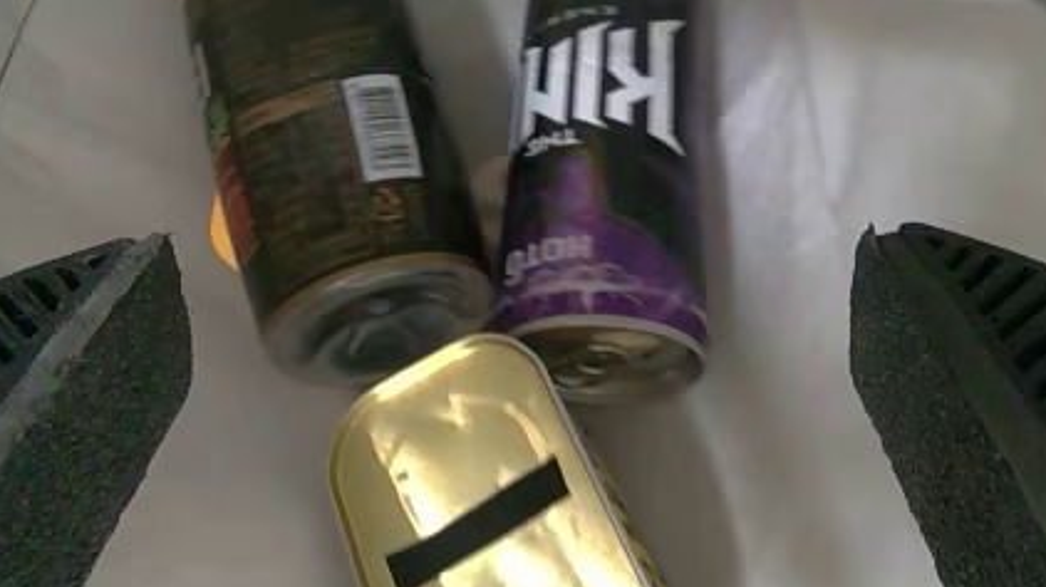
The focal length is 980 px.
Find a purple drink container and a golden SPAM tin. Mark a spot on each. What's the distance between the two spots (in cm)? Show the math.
Purple drink container: pixel (601, 172), depth ≈ 24.0 cm
Golden SPAM tin: pixel (452, 469), depth ≈ 22.0 cm
Gap in the image plane ≈ 7.6 cm
Depth gap = 24.0 - 22.0 = 2.0 cm
Straight-line distance = sqrt(gap in the image plane^2 + depth gap^2) = sqrt(7.6^2 + 2.0^2) = 7.9 cm
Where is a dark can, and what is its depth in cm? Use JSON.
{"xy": [320, 159], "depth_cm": 24.2}
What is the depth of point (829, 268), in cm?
28.8
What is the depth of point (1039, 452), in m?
0.075
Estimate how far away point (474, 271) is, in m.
0.244
